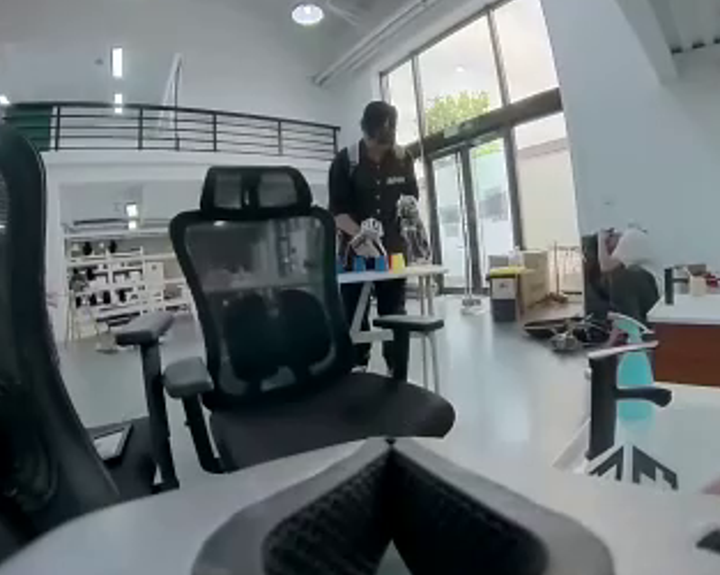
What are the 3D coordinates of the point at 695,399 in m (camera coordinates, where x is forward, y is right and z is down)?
(0.535, 0.703, 0.247)

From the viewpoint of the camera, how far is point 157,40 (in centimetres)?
502.4

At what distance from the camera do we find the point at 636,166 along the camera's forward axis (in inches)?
119.35

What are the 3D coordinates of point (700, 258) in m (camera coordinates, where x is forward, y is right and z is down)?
(2.660, 3.502, -0.260)

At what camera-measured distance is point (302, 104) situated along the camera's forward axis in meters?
6.75

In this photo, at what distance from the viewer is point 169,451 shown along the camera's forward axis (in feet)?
2.19

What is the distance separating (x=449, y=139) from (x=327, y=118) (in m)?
3.06

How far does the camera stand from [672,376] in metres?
1.17

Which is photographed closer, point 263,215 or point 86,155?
point 263,215

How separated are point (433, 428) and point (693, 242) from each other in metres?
3.90

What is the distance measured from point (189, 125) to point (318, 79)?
9.607ft

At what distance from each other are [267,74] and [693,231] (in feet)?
24.44

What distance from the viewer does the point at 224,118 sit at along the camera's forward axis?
231.99 inches

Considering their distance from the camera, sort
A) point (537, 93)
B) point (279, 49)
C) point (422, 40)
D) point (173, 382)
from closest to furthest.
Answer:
point (173, 382), point (537, 93), point (422, 40), point (279, 49)

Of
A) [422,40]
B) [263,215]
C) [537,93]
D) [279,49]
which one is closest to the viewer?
[263,215]

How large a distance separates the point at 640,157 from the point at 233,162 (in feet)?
20.24

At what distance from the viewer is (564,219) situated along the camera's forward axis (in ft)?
13.55

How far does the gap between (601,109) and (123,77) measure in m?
7.69

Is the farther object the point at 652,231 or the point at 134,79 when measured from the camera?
the point at 134,79

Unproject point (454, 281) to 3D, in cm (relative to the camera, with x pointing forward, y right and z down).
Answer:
(583.2, 162.0, -9.4)

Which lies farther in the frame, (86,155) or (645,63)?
(86,155)

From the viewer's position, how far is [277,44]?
20.367 feet

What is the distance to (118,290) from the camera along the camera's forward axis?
5.65 m
